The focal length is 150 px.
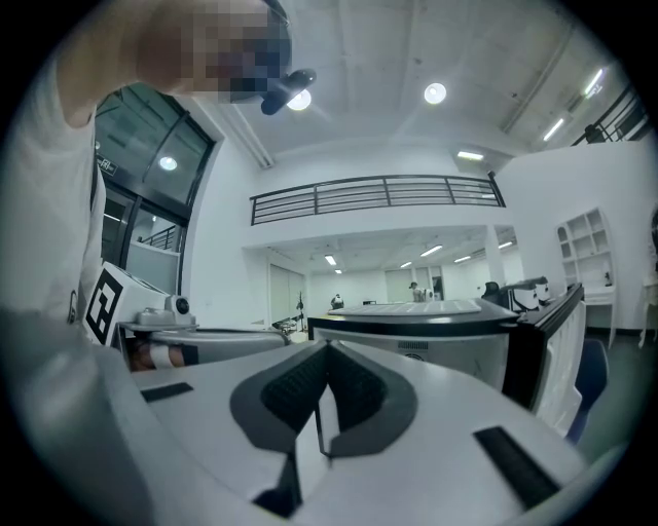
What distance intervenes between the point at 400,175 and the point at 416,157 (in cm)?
97.0

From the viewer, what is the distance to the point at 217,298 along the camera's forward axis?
2.362 meters

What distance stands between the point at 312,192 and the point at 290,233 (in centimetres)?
111.6

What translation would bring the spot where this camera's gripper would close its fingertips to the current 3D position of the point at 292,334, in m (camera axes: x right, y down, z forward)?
(-1.119, 2.008, 4.217)

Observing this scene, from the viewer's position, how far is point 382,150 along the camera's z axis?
3314mm

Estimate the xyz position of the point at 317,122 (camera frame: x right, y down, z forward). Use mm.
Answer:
(-297, -3237, 2769)

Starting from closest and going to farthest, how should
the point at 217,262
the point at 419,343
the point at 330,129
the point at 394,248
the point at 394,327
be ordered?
1. the point at 394,327
2. the point at 419,343
3. the point at 217,262
4. the point at 330,129
5. the point at 394,248

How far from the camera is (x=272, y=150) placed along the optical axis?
11.112ft

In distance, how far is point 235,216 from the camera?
295.5 centimetres

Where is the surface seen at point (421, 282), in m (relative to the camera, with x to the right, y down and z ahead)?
(3.864, 0.711, 6.036)

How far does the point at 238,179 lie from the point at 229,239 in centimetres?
146.6

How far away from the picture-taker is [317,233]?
2.883 metres

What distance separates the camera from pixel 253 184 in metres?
3.552

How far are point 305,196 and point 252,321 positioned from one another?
3.114m

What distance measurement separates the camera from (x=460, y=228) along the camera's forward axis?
8.673 feet

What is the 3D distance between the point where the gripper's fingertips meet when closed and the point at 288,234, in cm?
305.3

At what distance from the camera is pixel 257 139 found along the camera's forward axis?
9.220 ft

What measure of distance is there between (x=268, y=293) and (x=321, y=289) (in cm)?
285.5

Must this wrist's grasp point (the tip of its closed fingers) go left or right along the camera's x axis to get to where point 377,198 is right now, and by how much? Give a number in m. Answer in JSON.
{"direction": "right", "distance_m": 1.004}

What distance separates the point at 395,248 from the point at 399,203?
166.4 centimetres

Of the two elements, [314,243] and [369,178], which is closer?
[369,178]

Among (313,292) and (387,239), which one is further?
(313,292)

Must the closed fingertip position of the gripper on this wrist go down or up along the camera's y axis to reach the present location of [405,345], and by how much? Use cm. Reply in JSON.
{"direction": "down", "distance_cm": 18.2}

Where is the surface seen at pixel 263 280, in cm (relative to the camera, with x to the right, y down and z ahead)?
(-178.7, 42.1, 395.6)

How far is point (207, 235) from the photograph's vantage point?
87.30 inches

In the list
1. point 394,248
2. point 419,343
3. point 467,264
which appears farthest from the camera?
point 467,264
